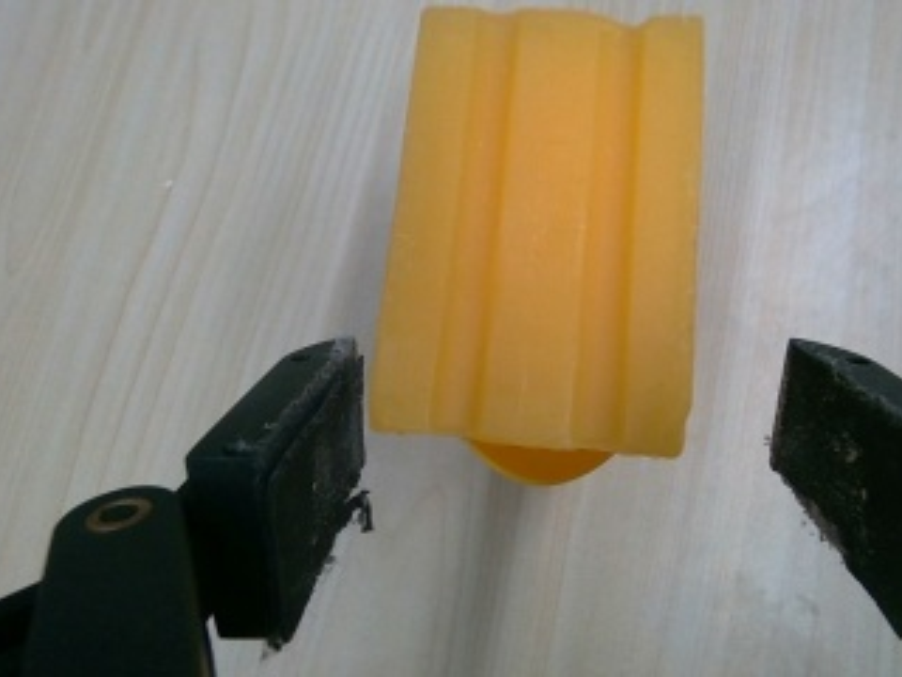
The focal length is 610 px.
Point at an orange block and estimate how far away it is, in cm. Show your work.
Location: (539, 224)
Edges: (393, 237), (697, 256)
Size in pixels = sqrt((697 - 393)**2 + (256 - 237)**2) = 305 px
True size ~ 6.7 cm
Distance from the camera = focal length * true size / size in pixels = 610 * 6.7 / 305 = 13.4 cm
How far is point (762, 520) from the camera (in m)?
0.204
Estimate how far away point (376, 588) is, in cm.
20.8
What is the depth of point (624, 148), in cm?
14.0
